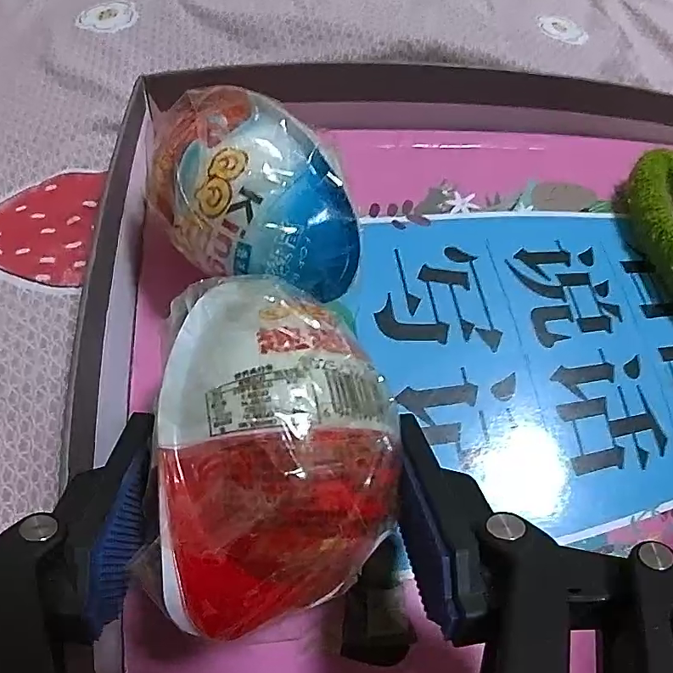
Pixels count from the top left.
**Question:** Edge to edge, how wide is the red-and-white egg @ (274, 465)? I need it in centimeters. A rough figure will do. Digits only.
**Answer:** 5

